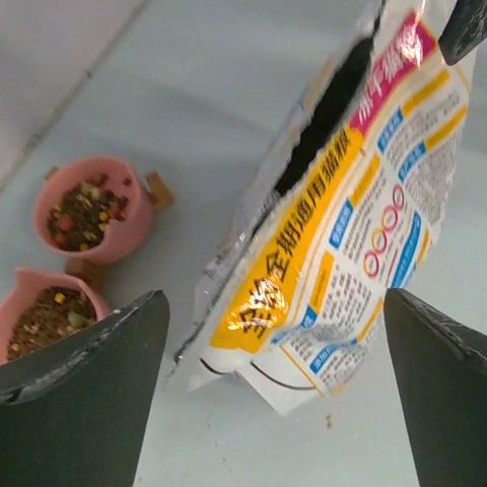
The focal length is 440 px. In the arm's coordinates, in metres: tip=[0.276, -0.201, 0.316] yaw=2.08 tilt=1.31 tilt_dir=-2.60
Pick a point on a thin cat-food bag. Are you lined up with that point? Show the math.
Thin cat-food bag: at (334, 230)
Going straight down, the gripper lands at: (312, 371)
Error right in the picture ~ 0.021 m
Error up in the picture ~ 0.077 m
Picture right, in the arm's axes = (cos(yaw), sin(yaw)) = (cos(2.08), sin(2.08)) = (-0.487, 0.873)
Picture up, in the arm's axes = (-sin(yaw), cos(yaw)) = (-0.873, -0.487)
Move = error right * picture right + error up * picture up = 0.021 * (-0.487, 0.873) + 0.077 * (-0.873, -0.487) = (-0.077, -0.019) m
Goal = tip + move = (0.276, -0.201) + (-0.077, -0.019) = (0.199, -0.220) m
Length of the move = sqrt((-0.077)**2 + (-0.019)**2) = 0.079 m
Lined up (within 0.02 m)? 0.079 >= 0.02, so no
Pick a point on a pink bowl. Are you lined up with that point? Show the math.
Pink bowl: at (125, 235)
Going straight down, the gripper lands at: (312, 371)
Error right in the picture ~ -0.206 m
Error up in the picture ~ 0.164 m
Picture right, in the arm's axes = (cos(yaw), sin(yaw)) = (cos(2.08), sin(2.08)) = (-0.487, 0.873)
Picture up, in the arm's axes = (-sin(yaw), cos(yaw)) = (-0.873, -0.487)
Move = error right * picture right + error up * picture up = -0.206 * (-0.487, 0.873) + 0.164 * (-0.873, -0.487) = (-0.043, -0.260) m
Goal = tip + move = (0.276, -0.201) + (-0.043, -0.260) = (0.233, -0.461) m
Length of the move = sqrt((-0.043)**2 + (-0.260)**2) = 0.264 m
Lined up (within 0.02 m)? 0.264 >= 0.02, so no
